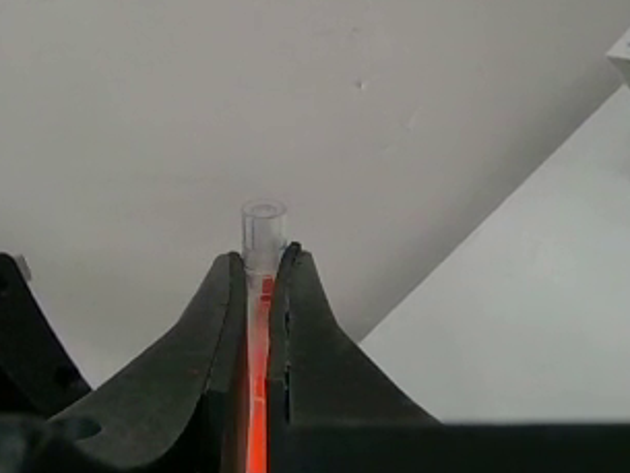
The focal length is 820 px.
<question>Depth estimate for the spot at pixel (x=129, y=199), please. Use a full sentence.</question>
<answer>In this image, the depth of the spot at pixel (x=129, y=199) is roughly 0.744 metres.</answer>
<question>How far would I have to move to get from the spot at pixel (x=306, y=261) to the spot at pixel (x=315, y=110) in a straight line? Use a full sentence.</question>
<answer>As the crow flies, the spot at pixel (x=306, y=261) to the spot at pixel (x=315, y=110) is 0.627 metres.</answer>
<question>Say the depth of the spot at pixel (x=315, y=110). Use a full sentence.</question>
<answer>The scene depth at the spot at pixel (x=315, y=110) is 0.751 metres.</answer>
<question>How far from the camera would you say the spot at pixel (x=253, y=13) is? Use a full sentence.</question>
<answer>Seen from the camera, the spot at pixel (x=253, y=13) lies at a depth of 0.710 metres.</answer>
